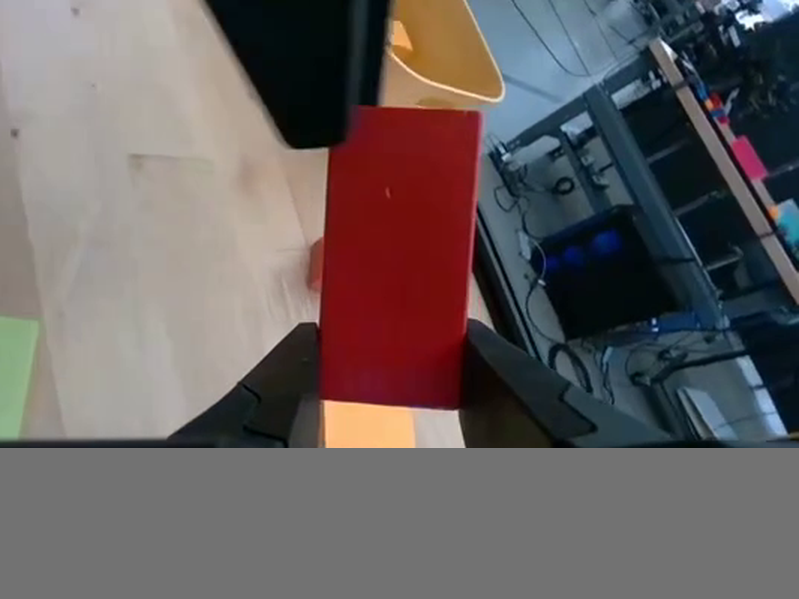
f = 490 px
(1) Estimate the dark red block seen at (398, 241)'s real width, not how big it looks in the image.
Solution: About 2.9cm.
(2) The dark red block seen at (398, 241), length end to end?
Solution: About 6.0cm.
